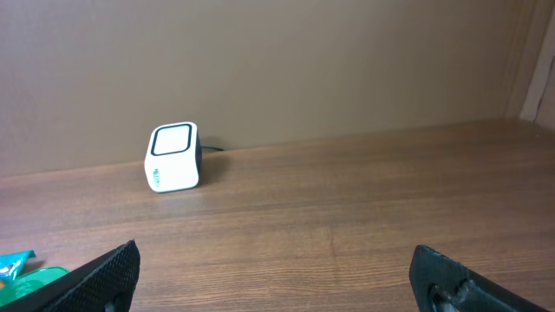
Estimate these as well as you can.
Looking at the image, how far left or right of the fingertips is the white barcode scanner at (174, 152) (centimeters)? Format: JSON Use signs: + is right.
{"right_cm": -17.9}
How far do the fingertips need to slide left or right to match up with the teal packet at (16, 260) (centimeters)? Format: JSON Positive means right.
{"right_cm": -33.4}
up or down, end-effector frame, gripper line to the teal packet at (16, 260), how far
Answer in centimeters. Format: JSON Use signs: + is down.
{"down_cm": 20.1}
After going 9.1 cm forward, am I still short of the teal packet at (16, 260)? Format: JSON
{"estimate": true}
